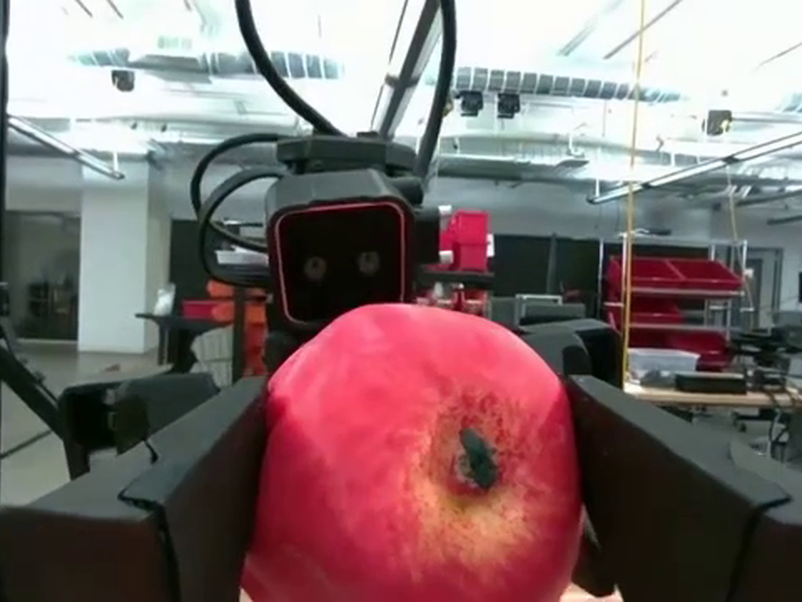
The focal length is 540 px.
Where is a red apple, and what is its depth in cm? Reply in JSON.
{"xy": [418, 502], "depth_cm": 8.4}
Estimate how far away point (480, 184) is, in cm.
513.4
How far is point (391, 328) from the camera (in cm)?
9.9
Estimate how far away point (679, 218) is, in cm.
513.2
